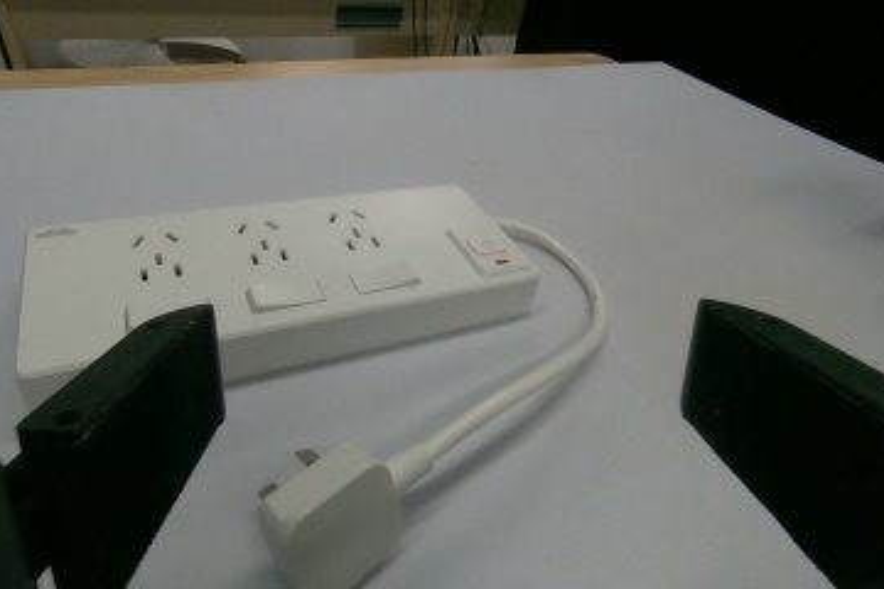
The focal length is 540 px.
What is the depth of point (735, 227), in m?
0.37
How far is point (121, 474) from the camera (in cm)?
6.8
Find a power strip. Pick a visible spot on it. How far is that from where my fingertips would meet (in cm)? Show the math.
Where the fingertips would meet: at (441, 330), depth ≈ 11.4 cm
Power strip: at (335, 276), depth ≈ 22.9 cm
Forward = object depth - fingertip depth = 22.9 - 11.4 = 11.5 cm
Right of the fingertips ≈ -3.6 cm
Down from the fingertips ≈ -1.6 cm
Distance = √(forward² + right² + down²) = √(11.5² + (-3.6)² + (-1.6)²) = 12.2 cm
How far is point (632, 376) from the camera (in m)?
0.24
